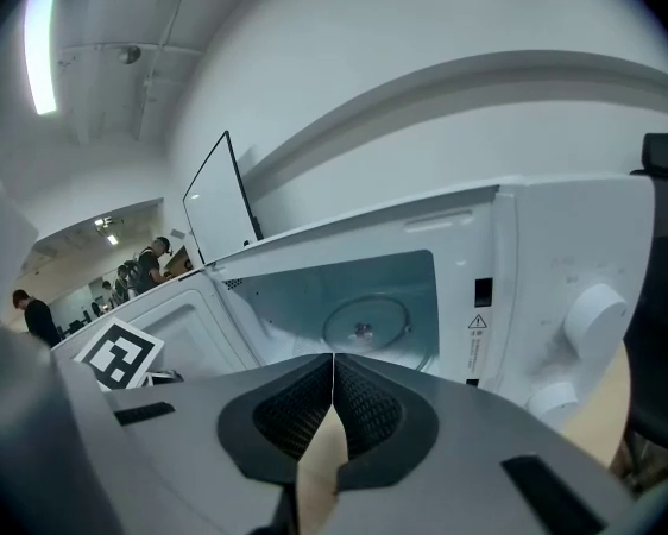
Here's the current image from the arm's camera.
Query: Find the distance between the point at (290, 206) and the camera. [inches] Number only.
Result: 44.7
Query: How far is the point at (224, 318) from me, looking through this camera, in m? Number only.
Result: 0.252
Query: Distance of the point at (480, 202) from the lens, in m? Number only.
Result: 0.082
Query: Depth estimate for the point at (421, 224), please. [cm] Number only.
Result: 10.3
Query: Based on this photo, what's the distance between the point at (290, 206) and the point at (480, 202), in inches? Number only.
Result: 46.2
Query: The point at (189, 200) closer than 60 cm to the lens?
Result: no
